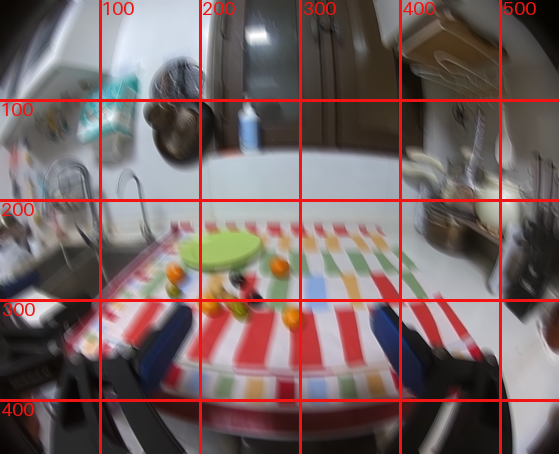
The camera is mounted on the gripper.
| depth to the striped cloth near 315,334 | 11.7 inches |
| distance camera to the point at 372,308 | 13.4 inches |
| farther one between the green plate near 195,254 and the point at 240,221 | The point at 240,221 |
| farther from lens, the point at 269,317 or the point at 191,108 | The point at 191,108 |
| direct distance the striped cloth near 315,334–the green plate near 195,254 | 14.7 inches |
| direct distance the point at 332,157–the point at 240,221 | 14.0 inches |
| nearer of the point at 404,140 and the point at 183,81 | The point at 183,81 |
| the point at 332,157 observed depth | 24.0 inches |
